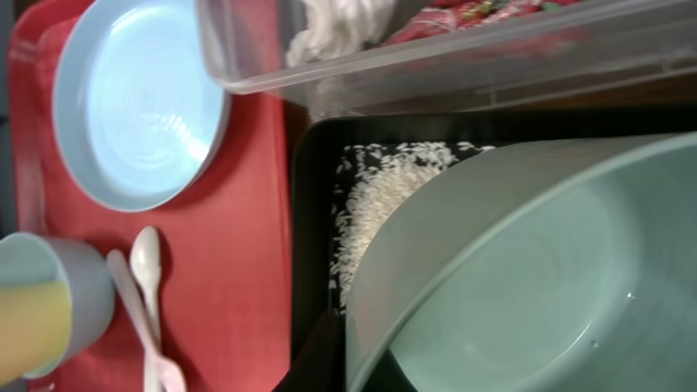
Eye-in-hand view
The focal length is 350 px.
please estimate depth for the surface at (535, 100)
204 millimetres

Determine whether the surface at (265, 315) is located at a distance greater than 400 millimetres from the camera. True or false?
false

Estimate the camera's range to the surface at (31, 155).
347 millimetres

How far is the surface at (265, 315) located from the surface at (535, 100)?
233 millimetres

Is it the surface at (554, 134) or the surface at (163, 252) that's farther from the camera?
the surface at (163, 252)

If I'm looking through this camera, how far away is the surface at (81, 303)?
279 millimetres

